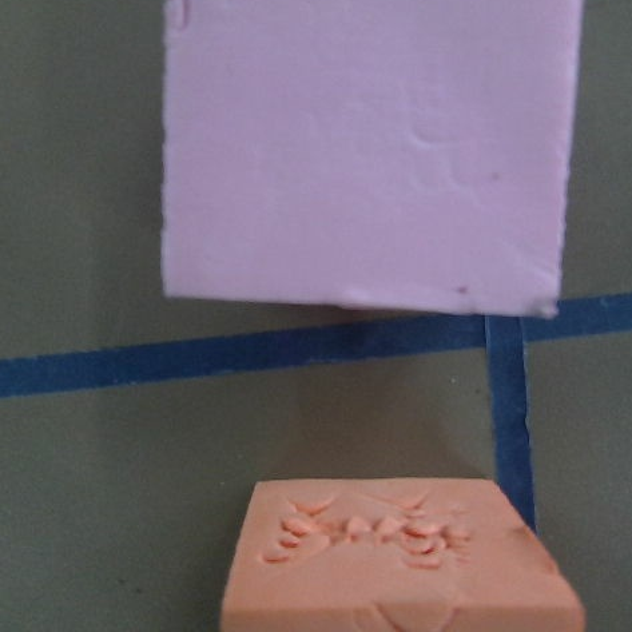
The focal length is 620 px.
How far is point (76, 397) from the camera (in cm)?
15.7
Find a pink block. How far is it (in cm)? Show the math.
Location: (366, 144)
Edge pixels: (165, 147), (570, 153)
Size in pixels = sqrt((570 - 165)^2 + (153 - 147)^2) = 405 px
Physical size: about 6.2 cm
Distance from the camera = focal length * physical size / size in pixels = 620 * 6.2 / 405 = 9.5 cm
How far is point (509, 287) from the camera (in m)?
0.098
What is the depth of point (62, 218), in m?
0.152
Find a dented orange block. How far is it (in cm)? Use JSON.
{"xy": [398, 565], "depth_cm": 11.7}
